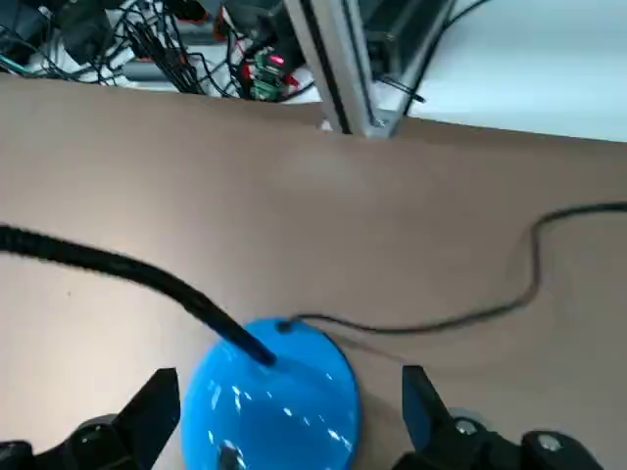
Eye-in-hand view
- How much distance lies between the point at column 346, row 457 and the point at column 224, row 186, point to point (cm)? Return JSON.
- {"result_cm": 28.9}
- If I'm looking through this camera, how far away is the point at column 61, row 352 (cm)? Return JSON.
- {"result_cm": 37.4}
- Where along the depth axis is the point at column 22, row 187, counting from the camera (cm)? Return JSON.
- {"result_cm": 53.6}
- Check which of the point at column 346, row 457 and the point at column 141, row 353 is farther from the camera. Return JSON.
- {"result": "point at column 141, row 353"}
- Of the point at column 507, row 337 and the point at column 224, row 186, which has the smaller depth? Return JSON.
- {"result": "point at column 507, row 337"}
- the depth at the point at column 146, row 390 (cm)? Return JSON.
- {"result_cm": 12.0}
